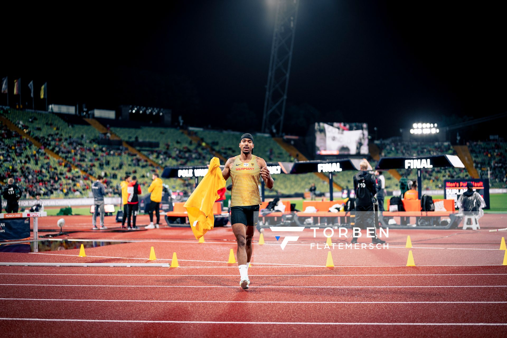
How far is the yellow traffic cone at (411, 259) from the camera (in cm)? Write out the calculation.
Edge pixels: (410, 250), (410, 266)
True size ≈ 30.5 cm
Size in pixels = 266 - 250 = 16 px
Focal length ≈ 420 px
Depth = focal length × true size / size in pixels = 420 × 30.5 / 16 = 800.6 cm
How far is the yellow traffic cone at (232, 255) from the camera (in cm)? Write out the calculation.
Edge pixels: (230, 248), (234, 263)
True size ≈ 31.9 cm
Size in pixels = √((234 - 230)² + (263 - 248)²) = 16 px
Depth = focal length × true size / size in pixels = 420 × 31.9 / 16 = 837.4 cm
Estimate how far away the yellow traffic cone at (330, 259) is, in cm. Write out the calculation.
Edge pixels: (329, 250), (329, 267)
True size ≈ 32.4 cm
Size in pixels = 267 - 250 = 17 px
Depth = focal length × true size / size in pixels = 420 × 32.4 / 17 = 800.5 cm
